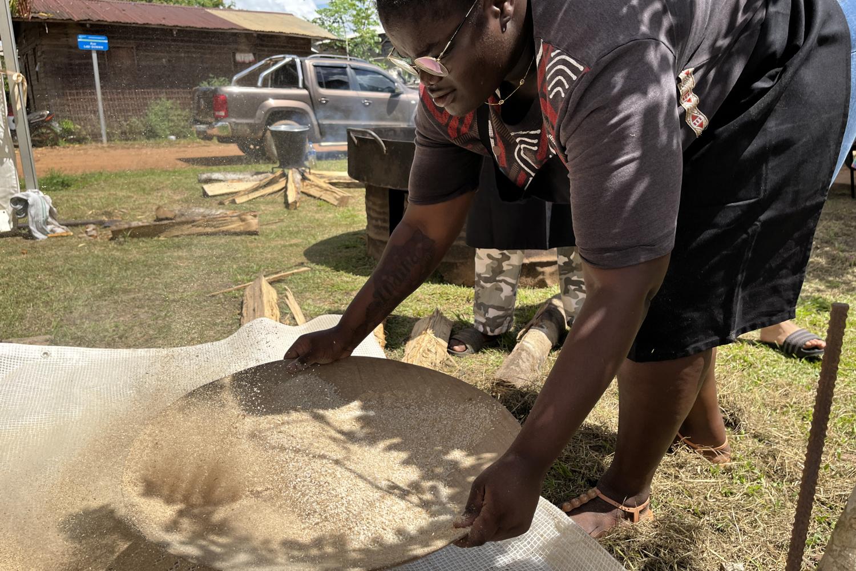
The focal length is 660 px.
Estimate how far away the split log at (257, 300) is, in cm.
378.9
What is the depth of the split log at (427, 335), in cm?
328.3
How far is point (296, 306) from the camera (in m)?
3.875
